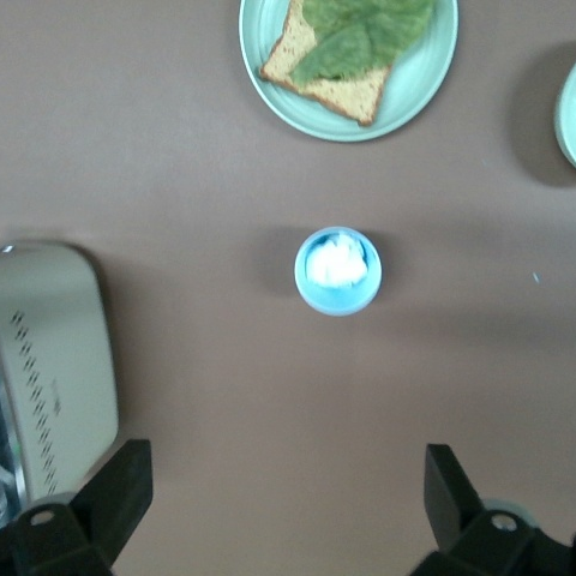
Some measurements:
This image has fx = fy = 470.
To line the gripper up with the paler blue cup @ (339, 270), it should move 30 millimetres to the right and 58 millimetres up.
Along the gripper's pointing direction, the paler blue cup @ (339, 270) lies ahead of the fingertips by 303 millimetres.
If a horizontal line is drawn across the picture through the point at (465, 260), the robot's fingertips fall below it.
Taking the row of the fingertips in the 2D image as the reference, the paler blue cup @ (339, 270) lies above it.
